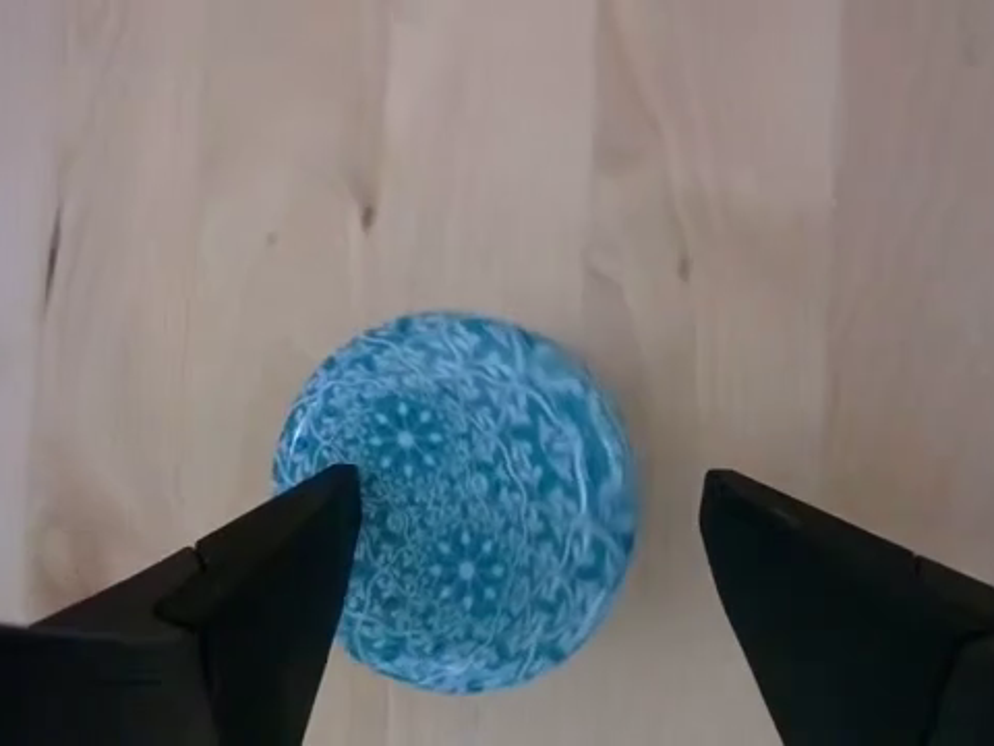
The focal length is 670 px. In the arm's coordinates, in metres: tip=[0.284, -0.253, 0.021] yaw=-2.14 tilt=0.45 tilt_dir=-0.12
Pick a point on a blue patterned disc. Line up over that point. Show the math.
Blue patterned disc: at (448, 403)
Going straight down, the gripper lands at: (527, 497)
Error right in the image ≈ -0.013 m
Error up in the image ≈ 0.015 m
Image right, in the arm's axes = (cos(yaw), sin(yaw)) = (cos(-2.14), sin(-2.14)) = (-0.539, -0.842)
Image up, in the arm's axes = (-sin(yaw), cos(yaw)) = (0.842, -0.539)
Move = error right × image right + error up × image up = -0.013 × (-0.539, -0.842) + 0.015 × (0.842, -0.539) = (0.020, 0.003) m
New position = tip + move = (0.284, -0.253) + (0.020, 0.003) = (0.304, -0.250) m
Length of the move = √(0.020² + 0.003²) = 0.02022 m
Already lined up (within 0.02 m)? 0.02022 ≥ 0.02, so no
